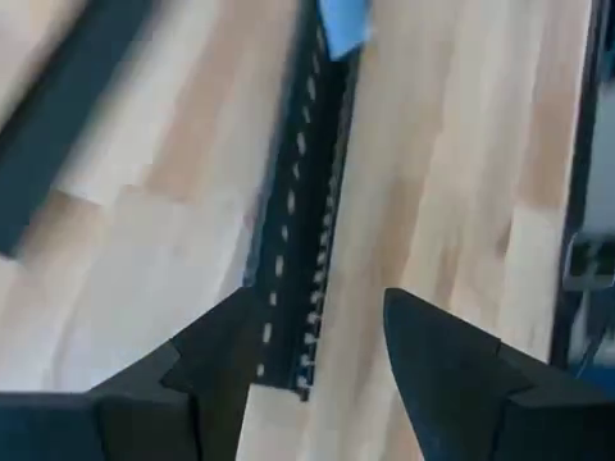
The duct located at 295,243 sits 31.1 centimetres from the camera.
The z-distance from the camera to the point at 247,328 is 8.9 centimetres.
The point at 199,196 appears at a camera distance of 29.8 centimetres.
The point at 219,336 sits 7.4 centimetres from the camera.
The direct distance between the point at 262,246 and the duct located at 295,243 works out to 2.5 centimetres.
Looking through the camera, the point at 262,246 is about 30.3 centimetres away.
The depth at the point at 492,104 is 38.9 centimetres.
The depth at the point at 55,182 is 27.3 centimetres.
